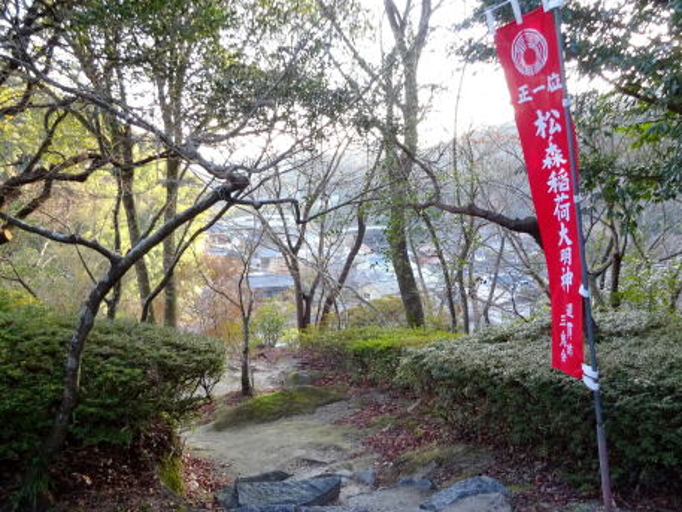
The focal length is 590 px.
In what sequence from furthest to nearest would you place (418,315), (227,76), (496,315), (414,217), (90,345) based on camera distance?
(496,315), (418,315), (414,217), (227,76), (90,345)

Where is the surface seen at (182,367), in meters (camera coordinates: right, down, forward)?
(-1.20, 0.86, 4.48)

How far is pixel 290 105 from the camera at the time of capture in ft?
24.5

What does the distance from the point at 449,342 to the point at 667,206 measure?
984 cm

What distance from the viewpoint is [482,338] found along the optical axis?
21.9 feet

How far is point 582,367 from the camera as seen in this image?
141 inches

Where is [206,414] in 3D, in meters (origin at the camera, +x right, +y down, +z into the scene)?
(-2.25, 2.66, 9.83)

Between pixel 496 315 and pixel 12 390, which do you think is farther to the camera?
pixel 496 315

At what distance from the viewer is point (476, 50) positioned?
584cm

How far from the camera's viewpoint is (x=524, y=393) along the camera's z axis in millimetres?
4719

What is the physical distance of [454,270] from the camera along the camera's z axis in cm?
1168

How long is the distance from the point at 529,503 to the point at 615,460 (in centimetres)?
68

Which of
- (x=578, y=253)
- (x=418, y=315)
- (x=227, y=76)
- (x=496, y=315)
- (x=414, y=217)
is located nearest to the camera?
(x=578, y=253)

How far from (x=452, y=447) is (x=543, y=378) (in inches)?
66.8

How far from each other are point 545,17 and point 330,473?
184 inches

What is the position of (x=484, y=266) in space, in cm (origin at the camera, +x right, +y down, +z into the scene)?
(398, 29, 1615)

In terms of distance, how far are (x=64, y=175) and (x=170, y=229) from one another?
213 inches

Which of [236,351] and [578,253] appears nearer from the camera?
[578,253]

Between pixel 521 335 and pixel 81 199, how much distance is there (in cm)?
1051

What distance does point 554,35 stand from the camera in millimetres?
3555

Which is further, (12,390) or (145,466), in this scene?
(145,466)

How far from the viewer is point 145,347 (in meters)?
4.43

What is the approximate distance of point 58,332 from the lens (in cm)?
432
